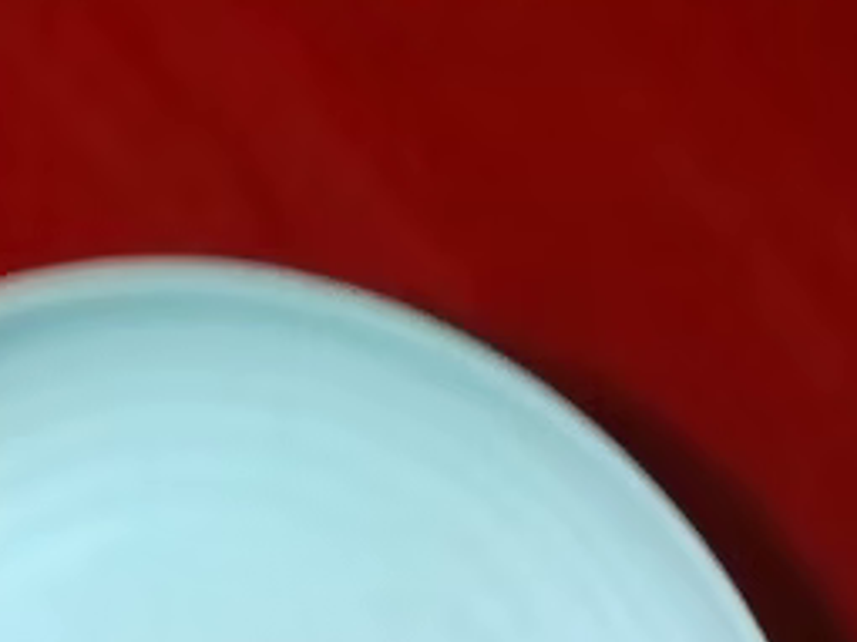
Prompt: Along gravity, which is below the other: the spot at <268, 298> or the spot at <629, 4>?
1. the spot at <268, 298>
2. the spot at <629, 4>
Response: 2.

